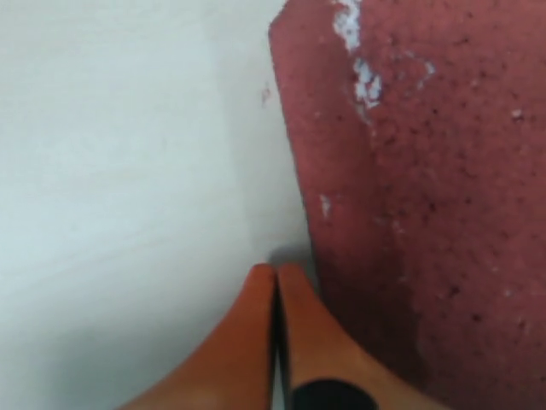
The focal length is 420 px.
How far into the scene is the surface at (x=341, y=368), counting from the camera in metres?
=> about 0.068 metres
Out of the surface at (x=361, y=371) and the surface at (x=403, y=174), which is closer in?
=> the surface at (x=361, y=371)
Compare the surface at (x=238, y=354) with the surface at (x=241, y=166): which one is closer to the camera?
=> the surface at (x=238, y=354)
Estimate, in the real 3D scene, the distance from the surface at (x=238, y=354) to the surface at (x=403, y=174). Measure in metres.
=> about 0.051 metres
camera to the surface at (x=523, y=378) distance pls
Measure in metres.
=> about 0.098 metres
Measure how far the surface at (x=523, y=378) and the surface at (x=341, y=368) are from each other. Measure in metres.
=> about 0.058 metres
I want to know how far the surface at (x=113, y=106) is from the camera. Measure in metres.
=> about 0.125 metres
